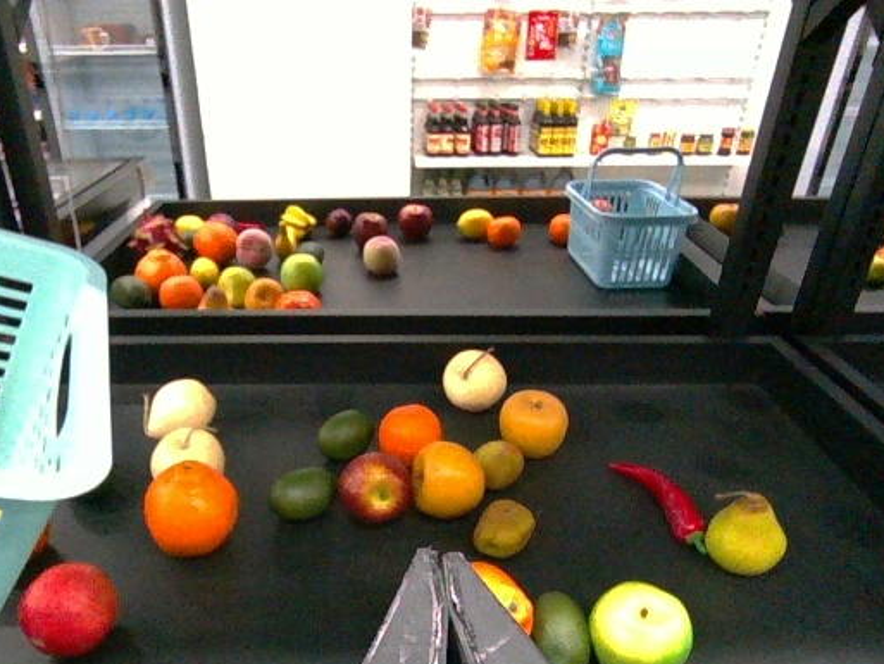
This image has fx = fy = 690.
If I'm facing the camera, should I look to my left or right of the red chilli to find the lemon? Right
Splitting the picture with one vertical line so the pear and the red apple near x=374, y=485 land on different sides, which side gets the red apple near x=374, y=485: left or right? Left
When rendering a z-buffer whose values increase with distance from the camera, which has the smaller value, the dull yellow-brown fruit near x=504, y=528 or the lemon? The dull yellow-brown fruit
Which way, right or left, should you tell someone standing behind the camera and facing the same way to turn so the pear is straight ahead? Right
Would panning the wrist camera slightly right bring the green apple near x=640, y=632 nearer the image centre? Yes
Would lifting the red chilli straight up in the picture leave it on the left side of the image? No
